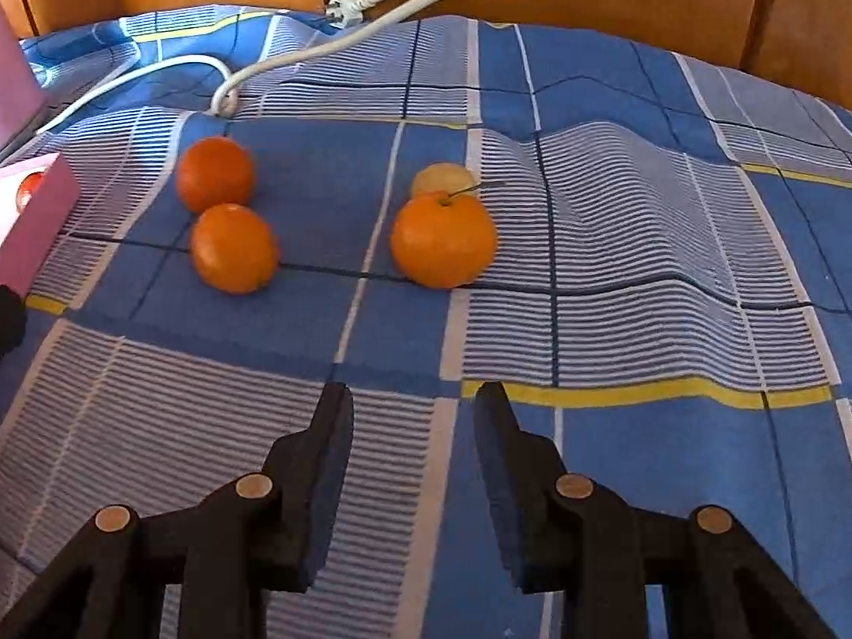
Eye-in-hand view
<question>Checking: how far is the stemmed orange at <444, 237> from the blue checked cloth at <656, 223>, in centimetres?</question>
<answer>It's about 10.7 cm.</answer>
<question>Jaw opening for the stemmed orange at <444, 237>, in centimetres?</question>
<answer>About 4.2 cm, judging by the image.</answer>
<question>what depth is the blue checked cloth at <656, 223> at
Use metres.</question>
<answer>The blue checked cloth at <656, 223> sits about 0.203 m away.</answer>
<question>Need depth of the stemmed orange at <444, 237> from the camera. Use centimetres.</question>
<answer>17.5 cm or so.</answer>
